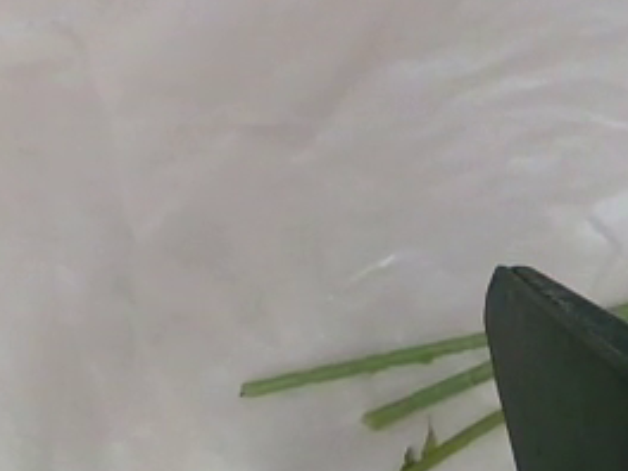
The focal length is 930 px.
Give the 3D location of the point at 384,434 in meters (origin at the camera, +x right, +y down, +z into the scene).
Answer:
(0.022, 0.064, 0.309)

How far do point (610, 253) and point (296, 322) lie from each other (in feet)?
0.348

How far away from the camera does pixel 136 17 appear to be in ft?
1.243

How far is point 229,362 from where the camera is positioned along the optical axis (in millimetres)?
327

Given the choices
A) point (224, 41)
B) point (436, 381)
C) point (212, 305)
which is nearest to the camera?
point (436, 381)

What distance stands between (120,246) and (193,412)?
0.230 ft

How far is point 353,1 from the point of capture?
0.359 metres

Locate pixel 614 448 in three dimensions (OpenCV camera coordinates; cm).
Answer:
(3.2, 2.3, 10.4)

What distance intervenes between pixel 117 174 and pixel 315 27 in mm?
96

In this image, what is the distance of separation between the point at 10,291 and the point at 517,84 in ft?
0.670

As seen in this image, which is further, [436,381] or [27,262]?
[27,262]

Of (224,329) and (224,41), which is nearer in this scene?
(224,329)

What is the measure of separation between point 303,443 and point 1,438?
0.113m

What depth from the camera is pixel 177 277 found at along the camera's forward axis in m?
0.341

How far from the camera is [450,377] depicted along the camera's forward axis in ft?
1.014

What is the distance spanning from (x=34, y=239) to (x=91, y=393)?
6.7cm

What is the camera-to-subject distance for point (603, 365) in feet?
0.350

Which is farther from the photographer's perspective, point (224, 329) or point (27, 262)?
point (27, 262)

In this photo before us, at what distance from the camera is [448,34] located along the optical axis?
0.346 metres

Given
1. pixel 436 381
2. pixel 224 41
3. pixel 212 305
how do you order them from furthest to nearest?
pixel 224 41, pixel 212 305, pixel 436 381

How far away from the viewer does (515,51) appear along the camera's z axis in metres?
0.338

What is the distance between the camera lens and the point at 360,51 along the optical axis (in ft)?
1.154

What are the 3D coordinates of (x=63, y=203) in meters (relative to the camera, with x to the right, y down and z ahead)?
(-0.099, -0.013, 0.361)
